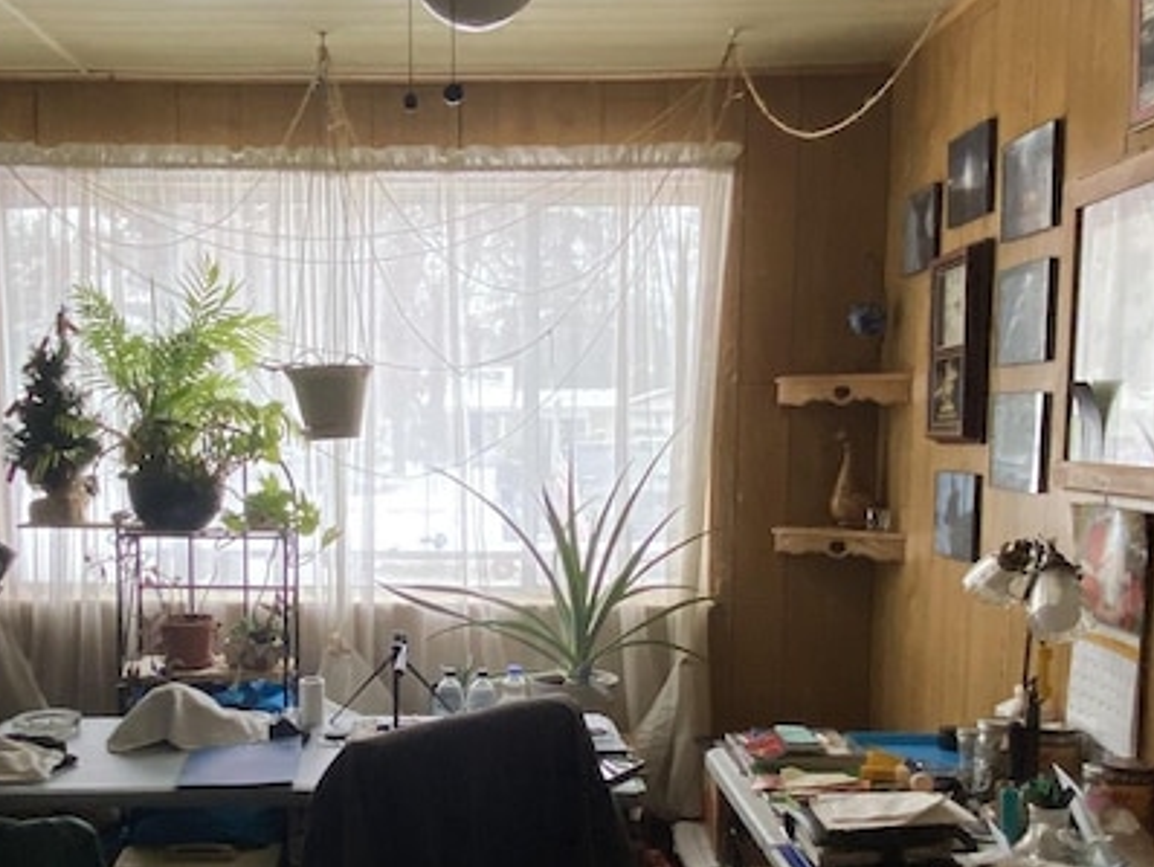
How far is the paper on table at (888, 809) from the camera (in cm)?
199.8
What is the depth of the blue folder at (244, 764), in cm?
268.4
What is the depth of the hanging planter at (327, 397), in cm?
284.2
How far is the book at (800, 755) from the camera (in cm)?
259.3
